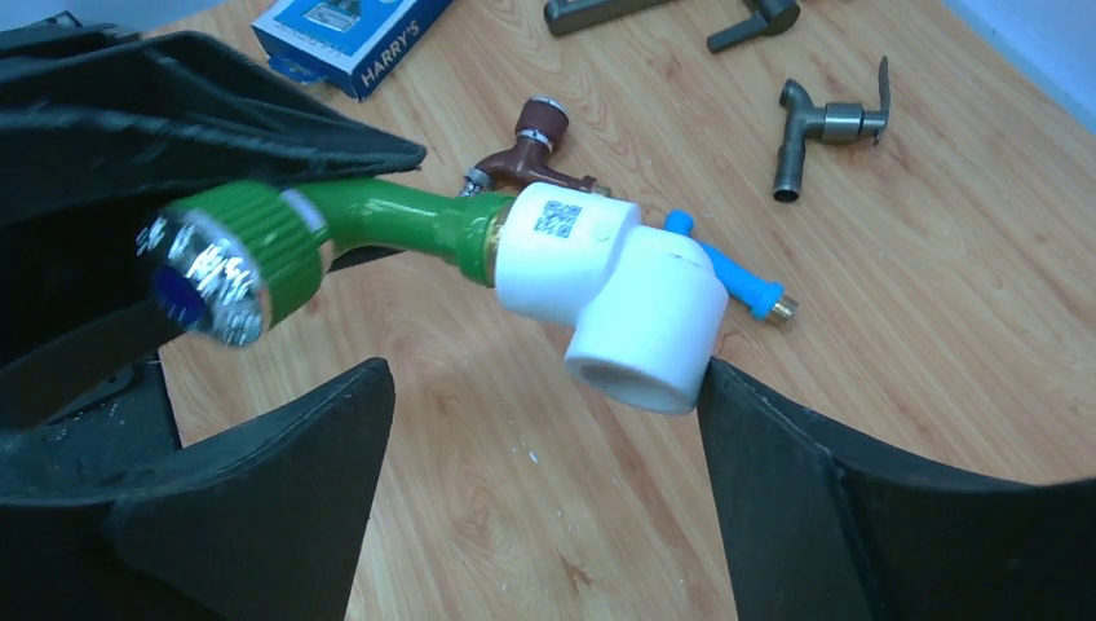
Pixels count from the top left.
Question: Would the white elbow fitting make it through a 3 cm-wide passage? True or false?
Answer: False.

Question: Of the white elbow fitting and the brown faucet near (530,144), which sits deeper in the scene?
Answer: The brown faucet.

Question: What's the depth of the dark grey faucet near (827,123) in this frame? A rough figure will do.
Answer: About 41 cm.

Question: What is the direct line distance between the white elbow fitting near (613,291) and the brown faucet near (530,144)? A rough figure will do.
Answer: About 31 cm.

